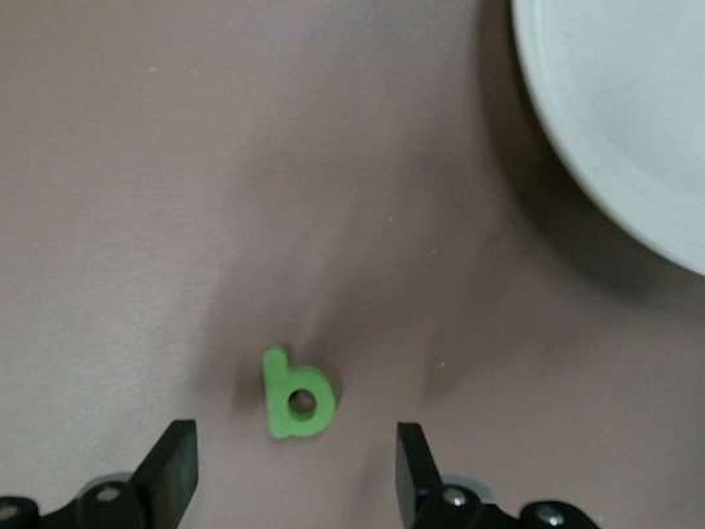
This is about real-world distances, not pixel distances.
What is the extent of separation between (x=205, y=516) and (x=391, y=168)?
147 millimetres

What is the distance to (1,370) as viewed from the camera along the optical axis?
0.582 ft

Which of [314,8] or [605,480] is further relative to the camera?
[605,480]

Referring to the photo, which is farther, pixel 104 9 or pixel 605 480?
pixel 605 480

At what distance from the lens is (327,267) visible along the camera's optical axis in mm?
184

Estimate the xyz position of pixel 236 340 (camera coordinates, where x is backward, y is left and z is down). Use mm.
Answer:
(-184, 43, 28)

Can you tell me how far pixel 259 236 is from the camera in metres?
0.182

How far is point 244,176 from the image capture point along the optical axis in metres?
0.180

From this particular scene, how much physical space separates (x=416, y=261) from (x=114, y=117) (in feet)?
0.393

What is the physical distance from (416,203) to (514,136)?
0.143 feet

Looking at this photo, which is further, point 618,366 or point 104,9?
point 618,366

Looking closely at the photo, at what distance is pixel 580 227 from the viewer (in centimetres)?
19.0

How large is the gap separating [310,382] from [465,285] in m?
0.067

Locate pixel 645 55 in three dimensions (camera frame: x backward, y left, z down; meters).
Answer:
(-0.184, -0.106, -0.075)

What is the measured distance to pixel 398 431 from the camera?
0.146 metres

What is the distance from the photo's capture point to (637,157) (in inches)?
7.25

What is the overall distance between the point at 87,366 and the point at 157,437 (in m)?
0.036

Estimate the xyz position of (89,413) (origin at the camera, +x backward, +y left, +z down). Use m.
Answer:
(-0.181, 0.097, 0.055)

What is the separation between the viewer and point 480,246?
0.616ft

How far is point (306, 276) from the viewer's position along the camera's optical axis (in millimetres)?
184
